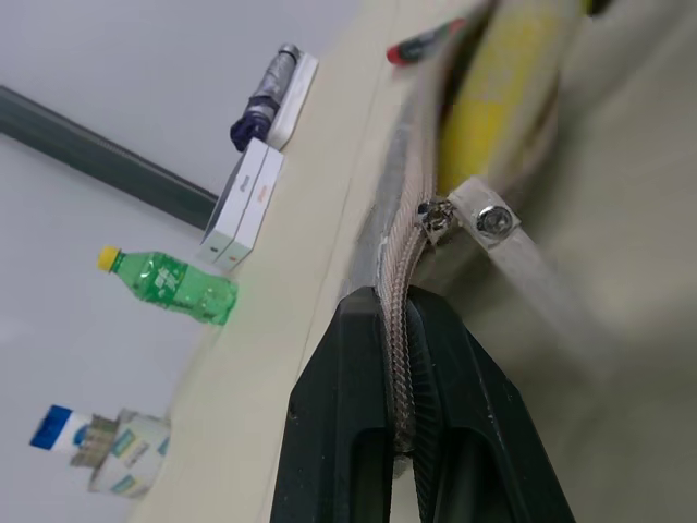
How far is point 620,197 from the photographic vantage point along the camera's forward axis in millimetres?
133

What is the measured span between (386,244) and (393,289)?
0.011 m

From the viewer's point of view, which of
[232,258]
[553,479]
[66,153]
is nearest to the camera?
[553,479]

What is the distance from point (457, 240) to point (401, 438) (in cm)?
4.3

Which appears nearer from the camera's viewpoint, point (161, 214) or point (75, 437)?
point (75, 437)

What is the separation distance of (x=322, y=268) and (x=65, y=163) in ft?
2.544

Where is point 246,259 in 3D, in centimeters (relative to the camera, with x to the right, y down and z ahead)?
(-13.0, -0.6, 55.1)

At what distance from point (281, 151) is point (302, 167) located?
15.9 centimetres

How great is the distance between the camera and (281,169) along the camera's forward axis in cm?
60.7

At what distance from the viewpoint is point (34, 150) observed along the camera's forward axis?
82.3 cm

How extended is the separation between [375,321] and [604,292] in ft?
0.280

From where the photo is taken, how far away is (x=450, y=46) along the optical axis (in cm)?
12.9

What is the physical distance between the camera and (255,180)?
585 millimetres

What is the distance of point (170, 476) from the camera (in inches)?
16.89

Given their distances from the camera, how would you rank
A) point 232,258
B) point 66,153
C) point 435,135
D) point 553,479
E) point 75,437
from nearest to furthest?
point 553,479 → point 435,135 → point 75,437 → point 232,258 → point 66,153

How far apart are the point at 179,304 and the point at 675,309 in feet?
1.508

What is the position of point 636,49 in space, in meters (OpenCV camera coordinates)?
(0.106, -0.079, 0.155)

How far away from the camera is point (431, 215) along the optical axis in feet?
0.284

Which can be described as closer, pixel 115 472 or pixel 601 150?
pixel 601 150

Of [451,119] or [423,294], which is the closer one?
[423,294]

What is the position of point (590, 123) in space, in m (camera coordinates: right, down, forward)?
(0.091, -0.053, 0.159)

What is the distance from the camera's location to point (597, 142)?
0.151m

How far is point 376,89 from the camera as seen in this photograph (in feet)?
1.345
